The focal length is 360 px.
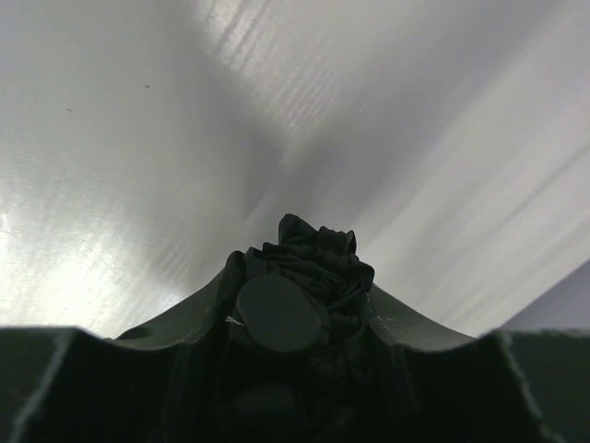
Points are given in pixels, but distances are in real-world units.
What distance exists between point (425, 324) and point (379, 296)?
0.023m

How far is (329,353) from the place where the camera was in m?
0.084

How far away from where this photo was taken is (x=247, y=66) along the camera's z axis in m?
0.115

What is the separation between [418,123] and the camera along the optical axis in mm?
169

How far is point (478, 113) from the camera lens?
0.184 m

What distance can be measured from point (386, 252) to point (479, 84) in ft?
0.389

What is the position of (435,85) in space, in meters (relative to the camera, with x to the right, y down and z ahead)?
(0.060, -0.061, 0.156)

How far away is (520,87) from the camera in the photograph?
0.605 ft

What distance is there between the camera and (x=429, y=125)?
17.4 cm

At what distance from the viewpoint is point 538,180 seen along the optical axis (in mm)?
276

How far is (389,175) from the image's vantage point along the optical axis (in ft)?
0.616

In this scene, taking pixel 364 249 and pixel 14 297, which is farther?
pixel 364 249

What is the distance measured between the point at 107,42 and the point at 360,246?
0.172 metres

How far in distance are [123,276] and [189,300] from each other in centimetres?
7.2

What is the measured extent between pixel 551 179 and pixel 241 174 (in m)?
0.266

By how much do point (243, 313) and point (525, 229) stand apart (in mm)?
342

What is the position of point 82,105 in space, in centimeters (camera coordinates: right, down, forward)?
(-6.2, -3.4, 10.3)

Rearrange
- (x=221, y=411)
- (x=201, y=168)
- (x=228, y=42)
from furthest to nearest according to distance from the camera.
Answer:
(x=201, y=168)
(x=228, y=42)
(x=221, y=411)

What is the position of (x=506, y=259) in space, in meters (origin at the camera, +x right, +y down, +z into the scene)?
(0.225, 0.038, 0.386)

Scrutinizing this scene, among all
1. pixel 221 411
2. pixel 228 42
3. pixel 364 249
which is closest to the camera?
pixel 221 411

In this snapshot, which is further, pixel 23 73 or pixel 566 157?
pixel 566 157

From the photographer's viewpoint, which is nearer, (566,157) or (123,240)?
(123,240)

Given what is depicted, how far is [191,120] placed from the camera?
120mm
